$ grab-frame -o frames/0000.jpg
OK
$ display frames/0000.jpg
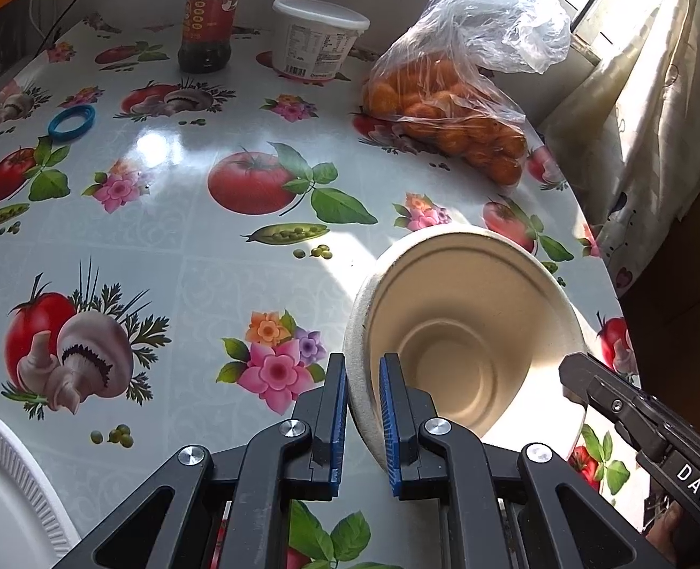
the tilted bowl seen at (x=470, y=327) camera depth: 18 cm
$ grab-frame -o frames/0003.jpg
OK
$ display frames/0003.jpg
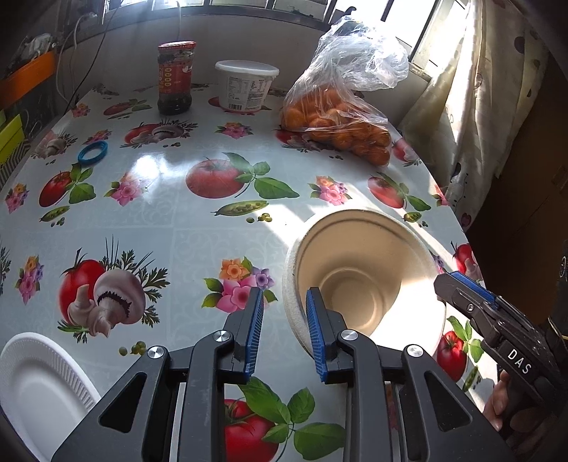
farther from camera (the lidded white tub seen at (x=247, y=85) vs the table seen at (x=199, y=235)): the lidded white tub
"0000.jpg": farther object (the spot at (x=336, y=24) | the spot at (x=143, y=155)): the spot at (x=336, y=24)
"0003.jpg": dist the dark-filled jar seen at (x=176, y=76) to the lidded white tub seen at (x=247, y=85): 12 cm
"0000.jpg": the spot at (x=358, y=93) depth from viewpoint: 36 cm
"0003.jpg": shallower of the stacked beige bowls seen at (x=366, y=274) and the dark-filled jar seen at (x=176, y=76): the stacked beige bowls
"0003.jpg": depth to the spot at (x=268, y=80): 31 cm
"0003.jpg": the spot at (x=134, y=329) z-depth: 13 cm
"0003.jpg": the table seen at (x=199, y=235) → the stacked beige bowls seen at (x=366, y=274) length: 15 cm
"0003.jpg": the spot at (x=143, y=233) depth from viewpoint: 18 cm
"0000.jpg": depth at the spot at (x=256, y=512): 5 cm
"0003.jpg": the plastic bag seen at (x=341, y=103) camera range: 31 cm
